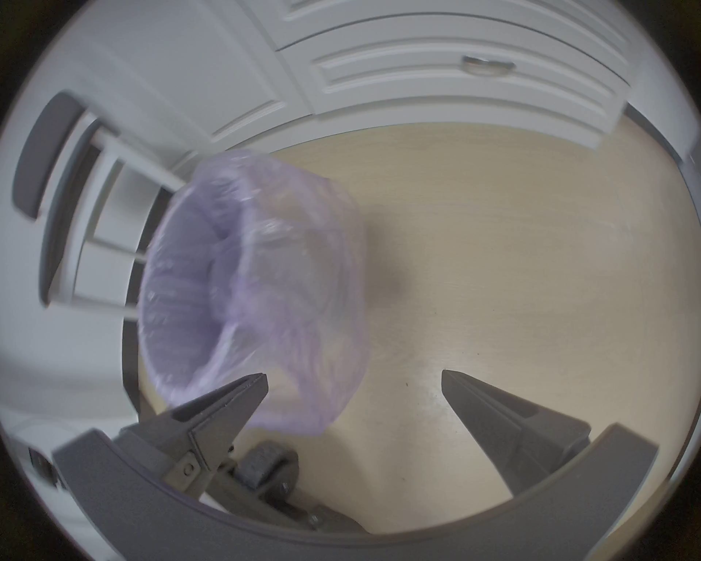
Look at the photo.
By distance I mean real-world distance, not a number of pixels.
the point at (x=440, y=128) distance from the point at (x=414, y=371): 53 cm
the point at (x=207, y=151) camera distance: 47 cm
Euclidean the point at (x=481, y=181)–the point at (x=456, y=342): 31 cm
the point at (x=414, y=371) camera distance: 27 cm
